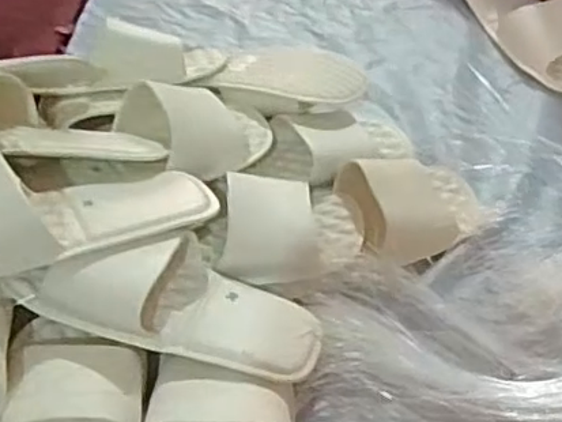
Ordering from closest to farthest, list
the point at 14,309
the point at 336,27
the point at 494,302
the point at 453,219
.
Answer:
the point at 14,309 < the point at 494,302 < the point at 453,219 < the point at 336,27

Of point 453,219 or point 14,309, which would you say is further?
point 453,219

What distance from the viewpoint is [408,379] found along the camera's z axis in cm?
58.0

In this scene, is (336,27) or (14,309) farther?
(336,27)

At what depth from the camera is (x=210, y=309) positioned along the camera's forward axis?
56.8 centimetres

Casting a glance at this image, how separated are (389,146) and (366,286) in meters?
0.180

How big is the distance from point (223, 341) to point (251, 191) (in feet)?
0.451

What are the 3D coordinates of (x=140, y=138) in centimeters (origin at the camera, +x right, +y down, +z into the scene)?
(-12.2, -6.4, 67.7)

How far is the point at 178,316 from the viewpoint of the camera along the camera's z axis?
1.820 feet

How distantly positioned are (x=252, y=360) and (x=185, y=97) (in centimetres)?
24.3

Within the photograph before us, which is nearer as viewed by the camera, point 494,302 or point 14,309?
point 14,309

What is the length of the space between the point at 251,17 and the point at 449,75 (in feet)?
0.831

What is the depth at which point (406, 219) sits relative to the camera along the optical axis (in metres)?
0.653

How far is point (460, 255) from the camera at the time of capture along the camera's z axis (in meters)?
0.652

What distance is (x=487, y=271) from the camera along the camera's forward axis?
2.105 feet

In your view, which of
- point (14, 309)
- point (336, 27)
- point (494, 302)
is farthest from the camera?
point (336, 27)

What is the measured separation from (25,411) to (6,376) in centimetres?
2.5

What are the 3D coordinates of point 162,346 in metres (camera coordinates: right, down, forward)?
(-0.082, 0.094, 0.540)

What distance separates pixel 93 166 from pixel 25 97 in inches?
3.32

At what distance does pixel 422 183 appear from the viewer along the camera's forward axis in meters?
0.694

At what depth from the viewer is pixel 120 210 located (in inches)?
22.46

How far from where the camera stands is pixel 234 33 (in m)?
0.917

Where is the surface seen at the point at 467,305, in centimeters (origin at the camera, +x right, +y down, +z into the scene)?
(15.1, 7.7, 61.8)
